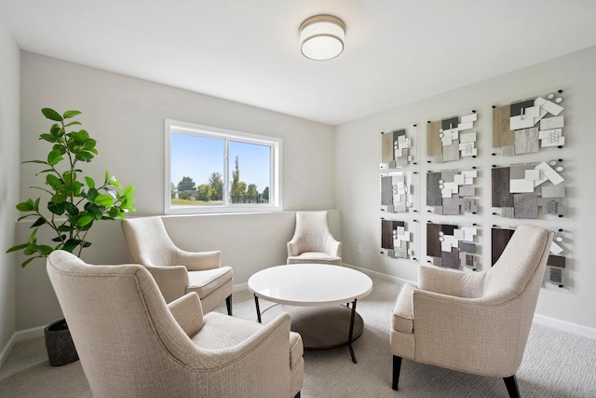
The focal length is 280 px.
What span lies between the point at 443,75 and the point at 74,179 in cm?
339

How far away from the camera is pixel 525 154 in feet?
8.58

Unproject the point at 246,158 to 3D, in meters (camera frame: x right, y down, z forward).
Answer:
(-0.72, -0.56, 3.82)

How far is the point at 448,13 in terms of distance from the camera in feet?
6.09

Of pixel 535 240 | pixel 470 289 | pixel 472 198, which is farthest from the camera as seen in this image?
pixel 472 198

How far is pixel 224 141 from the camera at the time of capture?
11.8 ft

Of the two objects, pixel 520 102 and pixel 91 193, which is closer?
pixel 91 193

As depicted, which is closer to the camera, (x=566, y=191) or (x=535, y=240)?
(x=535, y=240)

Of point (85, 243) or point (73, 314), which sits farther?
point (85, 243)

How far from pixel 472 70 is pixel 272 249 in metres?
2.99

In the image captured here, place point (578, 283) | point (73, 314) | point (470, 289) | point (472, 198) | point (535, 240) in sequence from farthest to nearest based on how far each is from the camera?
point (472, 198) → point (578, 283) → point (470, 289) → point (535, 240) → point (73, 314)

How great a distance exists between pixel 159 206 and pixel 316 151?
2437 millimetres

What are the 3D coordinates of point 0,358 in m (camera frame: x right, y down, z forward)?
(-2.04, 1.09, 1.89)

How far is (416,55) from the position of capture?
2.39 meters

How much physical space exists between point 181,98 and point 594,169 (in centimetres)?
398

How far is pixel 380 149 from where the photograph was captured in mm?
3918

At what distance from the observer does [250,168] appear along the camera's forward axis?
12.7 feet

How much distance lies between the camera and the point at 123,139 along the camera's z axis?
2.78 meters

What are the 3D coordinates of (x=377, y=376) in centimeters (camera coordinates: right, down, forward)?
(51, 114, 177)

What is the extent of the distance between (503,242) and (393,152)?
164cm

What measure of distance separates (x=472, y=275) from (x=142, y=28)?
3.00 metres

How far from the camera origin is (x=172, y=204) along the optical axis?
3.18 meters

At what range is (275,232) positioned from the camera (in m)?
3.73
